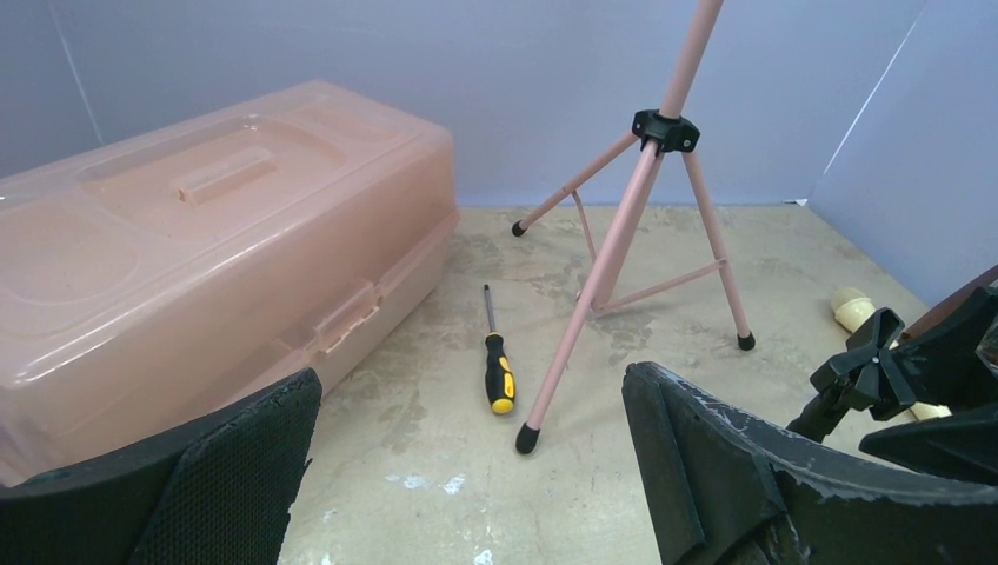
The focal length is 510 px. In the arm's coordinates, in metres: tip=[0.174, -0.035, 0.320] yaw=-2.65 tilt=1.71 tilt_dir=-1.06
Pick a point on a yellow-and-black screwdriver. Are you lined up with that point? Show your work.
Yellow-and-black screwdriver: at (500, 385)
Where the gripper would land if it went straight down: below the image
Error right in the image ≈ 0.044 m
Error up in the image ≈ 0.230 m
Image right, in the arm's axes = (cos(yaw), sin(yaw)) = (cos(-2.65), sin(-2.65)) = (-0.882, -0.472)
Image up, in the arm's axes = (-sin(yaw), cos(yaw)) = (0.472, -0.882)
Move = error right × image right + error up × image up = 0.044 × (-0.882, -0.472) + 0.230 × (0.472, -0.882) = (0.070, -0.224) m
Goal = tip + move = (0.174, -0.035) + (0.070, -0.224) = (0.244, -0.259) m
Distance to move = √(0.070² + (-0.224)²) = 0.235 m
Lined up (within 0.02 m)? 0.235 ≥ 0.02, so no
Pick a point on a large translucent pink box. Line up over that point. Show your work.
Large translucent pink box: at (226, 247)
Where the gripper would land if it went straight down: below the image
Error right in the image ≈ -0.163 m
Error up in the image ≈ 0.176 m
Image right, in the arm's axes = (cos(yaw), sin(yaw)) = (cos(-2.65), sin(-2.65)) = (-0.882, -0.472)
Image up, in the arm's axes = (-sin(yaw), cos(yaw)) = (0.472, -0.882)
Move = error right × image right + error up × image up = -0.163 × (-0.882, -0.472) + 0.176 × (0.472, -0.882) = (0.227, -0.078) m
Goal = tip + move = (0.174, -0.035) + (0.227, -0.078) = (0.401, -0.113) m
Distance to move = √(0.227² + (-0.078)²) = 0.240 m
Lined up before the move (within 0.02 m)? 0.240 ≥ 0.02, so no
